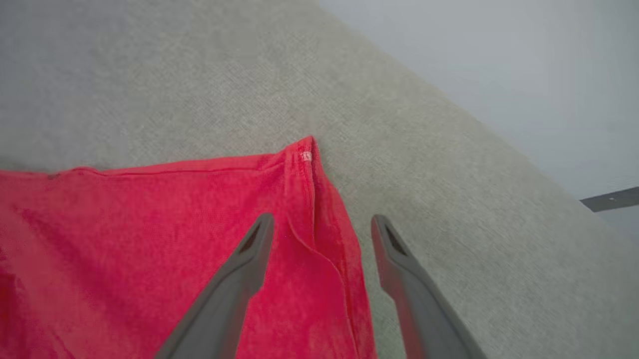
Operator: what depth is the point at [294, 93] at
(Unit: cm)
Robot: 20.7 centimeters
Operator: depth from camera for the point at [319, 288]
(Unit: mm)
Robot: 158 millimeters
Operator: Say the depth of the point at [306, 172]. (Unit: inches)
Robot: 6.9 inches
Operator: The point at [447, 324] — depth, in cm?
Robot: 6.2 centimeters
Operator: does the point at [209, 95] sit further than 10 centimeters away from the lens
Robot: Yes
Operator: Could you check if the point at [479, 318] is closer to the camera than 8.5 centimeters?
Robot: No
